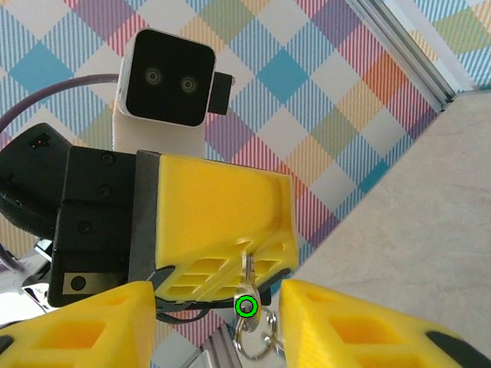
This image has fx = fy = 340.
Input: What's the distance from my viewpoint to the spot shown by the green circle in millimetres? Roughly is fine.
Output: 98 mm.
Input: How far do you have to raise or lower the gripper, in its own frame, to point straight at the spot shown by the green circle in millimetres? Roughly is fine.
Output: Down by 6 mm.
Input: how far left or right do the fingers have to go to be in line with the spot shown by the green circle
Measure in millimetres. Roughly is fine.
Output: Right by 9 mm.
